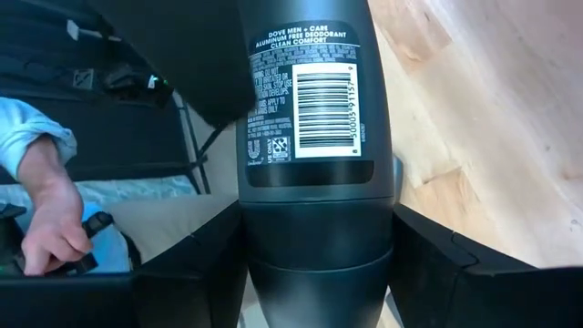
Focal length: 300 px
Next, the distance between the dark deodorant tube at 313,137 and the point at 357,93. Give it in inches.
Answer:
Just about 0.6 in.
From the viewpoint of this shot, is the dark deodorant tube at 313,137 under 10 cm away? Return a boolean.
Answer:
true
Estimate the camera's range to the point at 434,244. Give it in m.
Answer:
I'd say 0.067 m.
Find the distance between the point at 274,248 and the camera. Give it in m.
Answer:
0.073 m.
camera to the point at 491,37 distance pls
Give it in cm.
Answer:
Around 21.8 cm.
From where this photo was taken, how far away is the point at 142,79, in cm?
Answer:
That's 63.4 cm.
